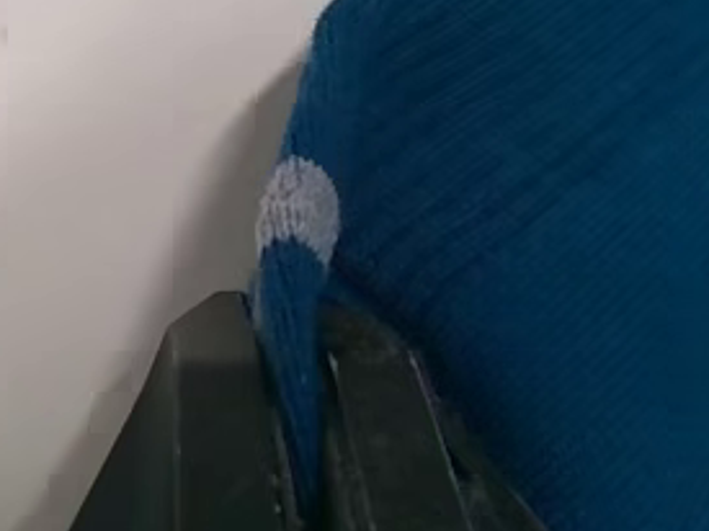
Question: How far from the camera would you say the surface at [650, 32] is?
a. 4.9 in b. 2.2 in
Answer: a. 4.9 in

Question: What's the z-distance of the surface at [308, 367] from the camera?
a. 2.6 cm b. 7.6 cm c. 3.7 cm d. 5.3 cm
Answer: b. 7.6 cm

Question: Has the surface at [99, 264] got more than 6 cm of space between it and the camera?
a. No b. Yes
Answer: b. Yes

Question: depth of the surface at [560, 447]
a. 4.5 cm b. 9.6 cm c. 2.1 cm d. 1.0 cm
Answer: b. 9.6 cm

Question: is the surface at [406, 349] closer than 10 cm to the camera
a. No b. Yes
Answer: b. Yes

